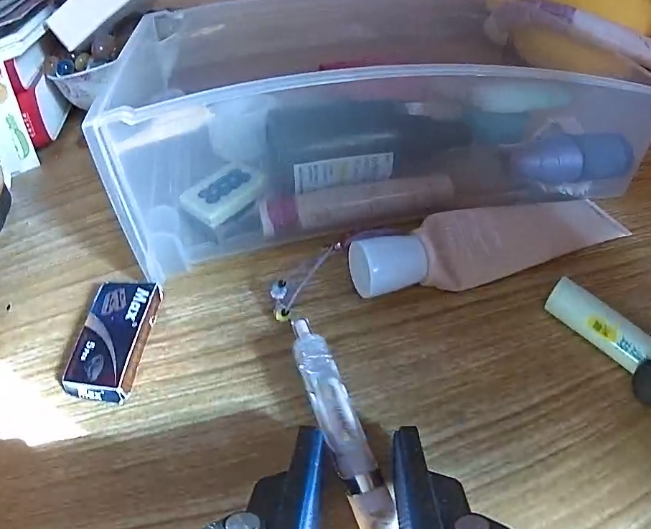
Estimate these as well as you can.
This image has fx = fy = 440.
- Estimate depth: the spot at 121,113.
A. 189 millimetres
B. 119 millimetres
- B.
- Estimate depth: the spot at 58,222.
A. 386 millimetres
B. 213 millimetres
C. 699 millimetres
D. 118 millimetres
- B.
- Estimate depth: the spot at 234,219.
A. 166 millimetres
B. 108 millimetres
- A.
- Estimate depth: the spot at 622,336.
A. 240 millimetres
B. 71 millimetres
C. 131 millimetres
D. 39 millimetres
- C.
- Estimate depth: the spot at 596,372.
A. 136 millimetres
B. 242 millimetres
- A.
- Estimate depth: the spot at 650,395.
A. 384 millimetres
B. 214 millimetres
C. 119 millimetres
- C.
